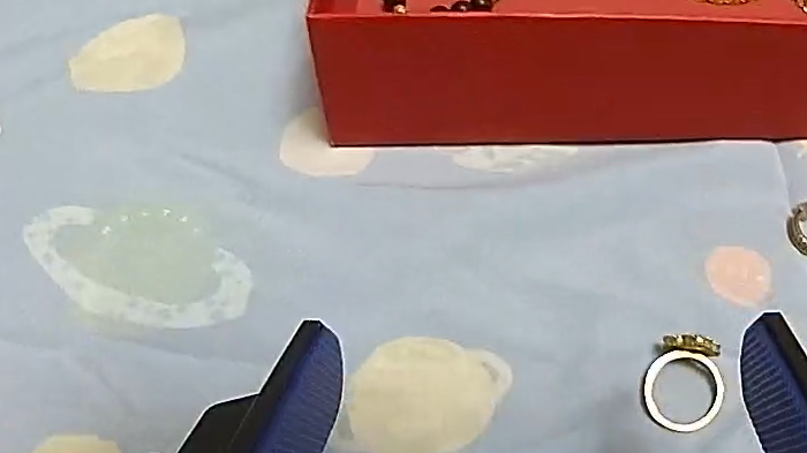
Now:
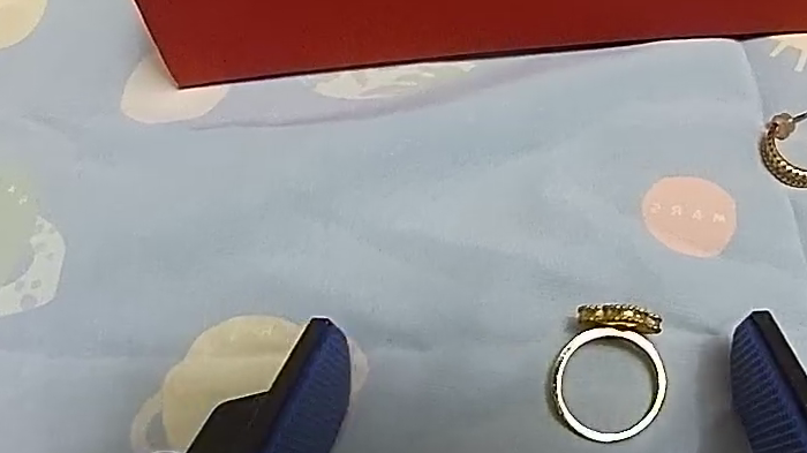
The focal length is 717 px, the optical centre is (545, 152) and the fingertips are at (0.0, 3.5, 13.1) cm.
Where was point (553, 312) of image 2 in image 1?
[643, 339]
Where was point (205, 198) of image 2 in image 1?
[371, 242]
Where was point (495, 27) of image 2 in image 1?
[592, 124]
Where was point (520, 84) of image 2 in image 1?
[614, 171]
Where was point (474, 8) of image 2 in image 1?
[583, 110]
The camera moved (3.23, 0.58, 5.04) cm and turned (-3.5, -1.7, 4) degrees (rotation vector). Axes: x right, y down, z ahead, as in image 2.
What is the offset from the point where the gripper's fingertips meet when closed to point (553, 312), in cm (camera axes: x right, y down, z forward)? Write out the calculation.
In image 1: (643, 339)
Lens distortion: small
Corrected for the turn = (643, 339) rotated by (3.5, 1.7, -4) degrees = (674, 286)
Parallax in x = 674 - 553 = 121 px
Pixels from centre = 674 - 545 = 129 px
Depth = (focal length × move right - pixels from centre × move ahead) / parallax = (717 × 3.23 - 129 × 5.04) / 121 = (2315.91 - 650.16) / 121 = 1665.75 / 121 = 13.8 cm
Right of the camera = (x - centre x) × depth / focal length = (553 - 545) × 13.8 / 717 = 0.2 cm
Down from the camera = (y - centre y) × depth / focal length = (312 - 152) × 13.8 / 717 = 3.1 cm
From the fingertips = (right, down, depth) - fingertips = (0.2, 3.1, 13.8) - (0.0, 3.5, 13.1) = (0.2, -0.4, 0.7) cm
Between the fingers? maybe
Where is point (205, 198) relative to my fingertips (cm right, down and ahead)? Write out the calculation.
In image 1: (371, 242)
Lens distortion: too large to triangulate
Estimated depth ≈ 14.0 cm
Right of the camera ≈ -7.2 cm
Down from the camera ≈ 1.0 cm
From the fingertips = (right, down, depth) - fingertips = (-7.2, 1.0, 14.0) - (0.0, 3.5, 13.1) = (-7.2, -2.5, 0.9) cm
Between the fingers? no
